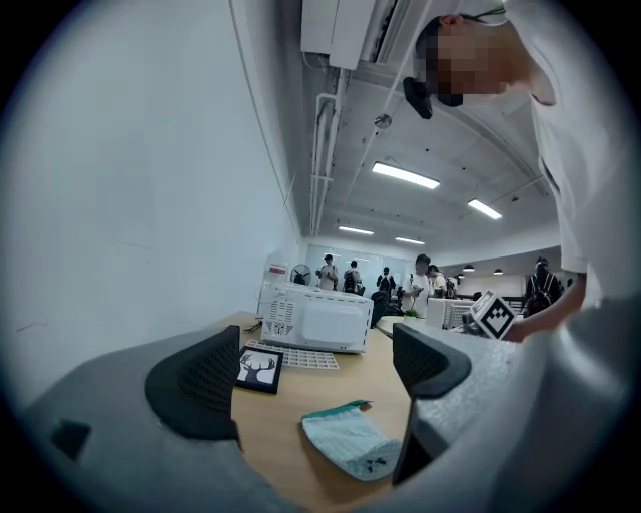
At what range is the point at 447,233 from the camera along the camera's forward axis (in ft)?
15.932

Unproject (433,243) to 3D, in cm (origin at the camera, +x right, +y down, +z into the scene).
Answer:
(444.7, -34.8, 516.4)

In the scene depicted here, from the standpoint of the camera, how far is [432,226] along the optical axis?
5.115 meters

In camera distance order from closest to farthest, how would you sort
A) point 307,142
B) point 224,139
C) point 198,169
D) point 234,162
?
point 198,169
point 224,139
point 234,162
point 307,142

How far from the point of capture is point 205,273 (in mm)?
720

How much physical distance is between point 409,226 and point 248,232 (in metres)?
5.732

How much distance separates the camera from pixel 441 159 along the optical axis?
2.329m

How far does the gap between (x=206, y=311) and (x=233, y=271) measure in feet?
1.229

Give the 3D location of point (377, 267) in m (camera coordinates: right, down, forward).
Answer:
(1.971, 0.498, 5.071)

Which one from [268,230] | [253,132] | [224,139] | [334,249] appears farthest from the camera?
[334,249]

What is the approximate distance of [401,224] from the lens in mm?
5255

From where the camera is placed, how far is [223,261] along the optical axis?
897 millimetres

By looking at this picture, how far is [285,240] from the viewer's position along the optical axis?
2.917 metres

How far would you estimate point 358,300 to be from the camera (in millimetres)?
622

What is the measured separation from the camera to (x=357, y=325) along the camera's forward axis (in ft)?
1.937

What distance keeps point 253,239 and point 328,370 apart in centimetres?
124.1

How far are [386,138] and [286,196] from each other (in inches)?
84.80

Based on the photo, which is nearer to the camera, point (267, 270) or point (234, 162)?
point (234, 162)

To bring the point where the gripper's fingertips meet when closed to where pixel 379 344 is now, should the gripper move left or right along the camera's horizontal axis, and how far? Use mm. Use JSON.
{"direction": "right", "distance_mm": 322}

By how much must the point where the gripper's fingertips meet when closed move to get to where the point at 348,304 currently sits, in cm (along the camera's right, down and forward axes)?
(10.8, 16.4, 50.2)

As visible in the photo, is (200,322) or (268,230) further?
(268,230)

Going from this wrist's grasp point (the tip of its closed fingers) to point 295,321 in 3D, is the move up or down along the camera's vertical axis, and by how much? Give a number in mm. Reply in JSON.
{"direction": "down", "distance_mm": 228}

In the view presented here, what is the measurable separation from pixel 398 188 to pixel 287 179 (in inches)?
120.09

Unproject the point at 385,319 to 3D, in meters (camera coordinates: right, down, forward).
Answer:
(0.661, 0.682, 1.407)

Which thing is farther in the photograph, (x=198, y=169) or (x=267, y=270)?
(x=267, y=270)

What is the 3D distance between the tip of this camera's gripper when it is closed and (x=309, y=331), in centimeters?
53.2

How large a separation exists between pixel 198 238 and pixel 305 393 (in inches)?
31.09
